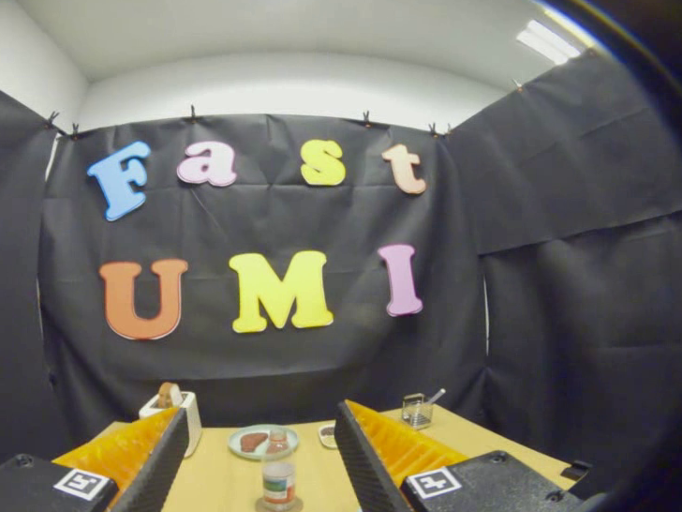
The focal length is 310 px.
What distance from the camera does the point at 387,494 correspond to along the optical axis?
66mm

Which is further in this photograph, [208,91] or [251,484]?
[208,91]

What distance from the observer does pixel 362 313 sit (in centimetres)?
108.3

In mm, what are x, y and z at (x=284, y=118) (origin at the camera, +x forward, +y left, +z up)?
(1265, 214, 727)

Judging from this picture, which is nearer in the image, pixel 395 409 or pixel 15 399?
pixel 15 399

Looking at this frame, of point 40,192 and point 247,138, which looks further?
point 247,138

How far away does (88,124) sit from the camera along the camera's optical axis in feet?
3.349

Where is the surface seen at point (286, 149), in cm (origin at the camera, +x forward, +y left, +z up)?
(120.9, 20.3, 51.6)

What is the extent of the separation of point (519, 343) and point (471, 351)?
228mm

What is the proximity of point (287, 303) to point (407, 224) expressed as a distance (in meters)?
0.629

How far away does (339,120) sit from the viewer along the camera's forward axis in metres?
1.370

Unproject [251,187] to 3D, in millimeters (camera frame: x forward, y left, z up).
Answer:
(1109, 325, 307)

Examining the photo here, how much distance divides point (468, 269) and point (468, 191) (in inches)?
17.22

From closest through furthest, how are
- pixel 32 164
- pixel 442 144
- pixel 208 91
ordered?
pixel 32 164
pixel 208 91
pixel 442 144

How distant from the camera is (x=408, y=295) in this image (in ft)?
3.844

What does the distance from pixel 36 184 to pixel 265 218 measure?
3.091 ft

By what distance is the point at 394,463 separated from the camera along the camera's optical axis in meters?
0.085

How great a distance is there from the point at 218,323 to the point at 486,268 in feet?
3.782

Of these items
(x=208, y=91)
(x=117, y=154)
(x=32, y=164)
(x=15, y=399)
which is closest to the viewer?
(x=15, y=399)

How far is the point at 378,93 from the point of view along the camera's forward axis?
1611mm

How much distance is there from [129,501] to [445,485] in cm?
9.4

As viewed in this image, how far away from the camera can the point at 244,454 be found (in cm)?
58.3

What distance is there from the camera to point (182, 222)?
0.979 meters
